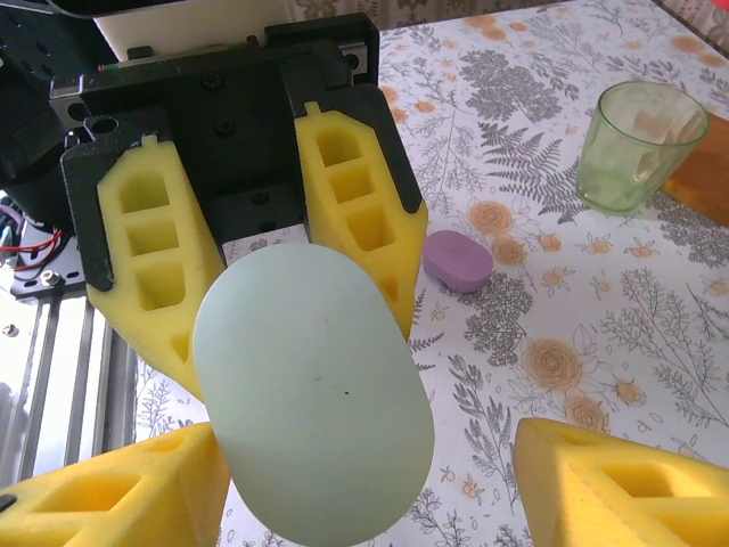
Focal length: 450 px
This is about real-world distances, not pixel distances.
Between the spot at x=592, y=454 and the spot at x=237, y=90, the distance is 12.3 centimeters.
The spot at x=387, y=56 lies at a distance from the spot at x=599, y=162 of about 32.1 centimeters.
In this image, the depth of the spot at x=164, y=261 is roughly 10.1 centimeters.
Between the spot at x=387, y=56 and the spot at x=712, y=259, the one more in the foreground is the spot at x=712, y=259.
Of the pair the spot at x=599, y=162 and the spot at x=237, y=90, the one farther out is the spot at x=599, y=162.
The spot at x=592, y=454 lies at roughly 7.2 centimeters from the camera.
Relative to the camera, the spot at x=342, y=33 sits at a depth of 13.4 centimeters.
